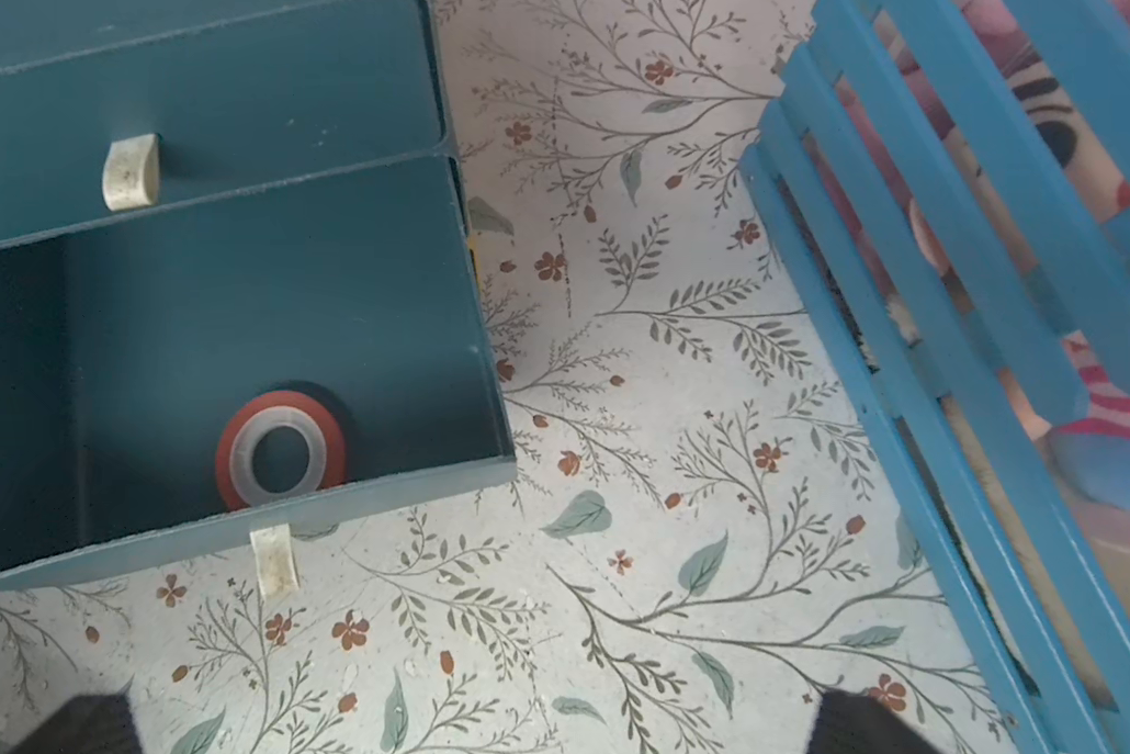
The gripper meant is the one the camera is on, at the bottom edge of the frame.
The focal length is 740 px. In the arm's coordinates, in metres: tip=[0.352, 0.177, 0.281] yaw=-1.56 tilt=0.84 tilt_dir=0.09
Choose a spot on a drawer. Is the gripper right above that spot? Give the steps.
Drawer: pixel (125, 360)
Where the gripper would land: (525, 664)
Error right in the image ≈ -0.183 m
Error up in the image ≈ 0.121 m
Image right, in the arm's axes = (cos(yaw), sin(yaw)) = (cos(-1.56), sin(-1.56)) = (0.011, -1.000)
Image up, in the arm's axes = (-sin(yaw), cos(yaw)) = (1.000, 0.011)
Move = error right × image right + error up × image up = -0.183 × (0.011, -1.000) + 0.121 × (1.000, 0.011) = (0.119, 0.184) m
Target = tip + move = (0.352, 0.177) + (0.119, 0.184) = (0.471, 0.361) m
Length of the move = √(0.119² + 0.184²) = 0.219 m
Lined up (within 0.02 m)? 0.219 ≥ 0.02, so no
